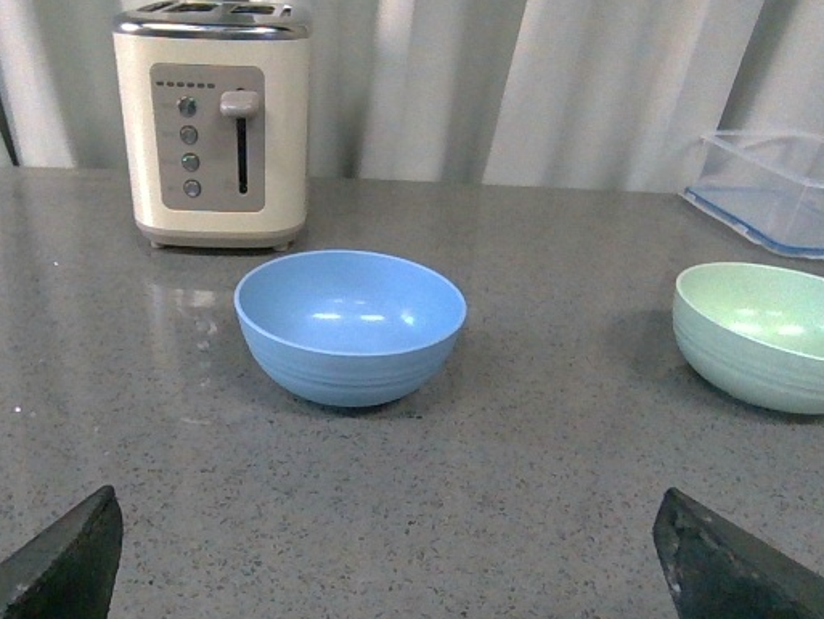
Please report the left/right offset of the green bowl at (725, 333) from the gripper. Measure in centimeters. A rough figure will do.
Answer: 22 centimeters to the right or so.
Along the approach direction, how far is the blue bowl at (349, 327) past the fingertips, in centimeters? A rough figure will do.
Answer: Approximately 32 centimeters.
